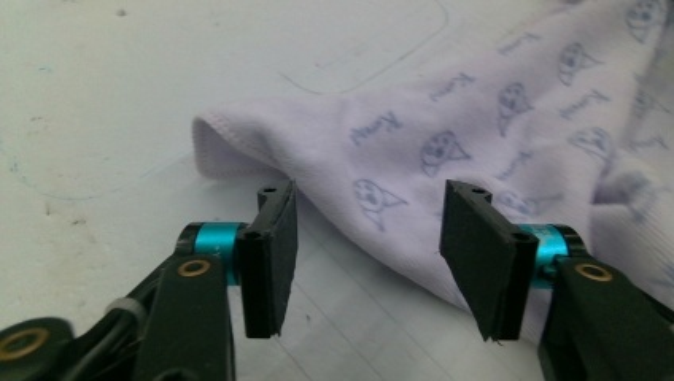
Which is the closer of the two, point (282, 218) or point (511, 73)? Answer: Point (282, 218) is closer.
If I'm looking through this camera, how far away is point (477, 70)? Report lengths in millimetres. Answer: About 188 mm.
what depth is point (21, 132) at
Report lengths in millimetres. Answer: About 163 mm from the camera.
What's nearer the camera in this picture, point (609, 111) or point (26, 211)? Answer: That would be point (26, 211).
